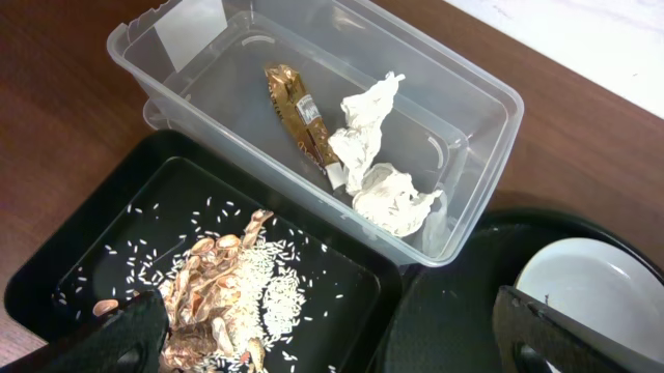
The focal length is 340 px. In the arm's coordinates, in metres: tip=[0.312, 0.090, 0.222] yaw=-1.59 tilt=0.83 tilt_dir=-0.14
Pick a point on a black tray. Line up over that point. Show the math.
Black tray: pixel (169, 175)
Going straight down, the gripper lands at: (296, 313)
Gap right in the picture ≈ -0.131 m
Gap up in the picture ≈ 0.126 m
Picture right, in the arm's axes = (cos(yaw), sin(yaw)) = (cos(-1.59), sin(-1.59)) = (-0.019, -1.000)
Picture up, in the arm's axes = (-sin(yaw), cos(yaw)) = (1.000, -0.019)
Move = gap right × picture right + gap up × picture up = -0.131 × (-0.019, -1.000) + 0.126 × (1.000, -0.019) = (0.128, 0.129) m
Target = tip + move = (0.312, 0.090) + (0.128, 0.129) = (0.440, 0.219) m
Distance to move = √(0.128² + 0.129²) = 0.182 m
Already lined up (within 0.02 m)? 0.182 ≥ 0.02, so no
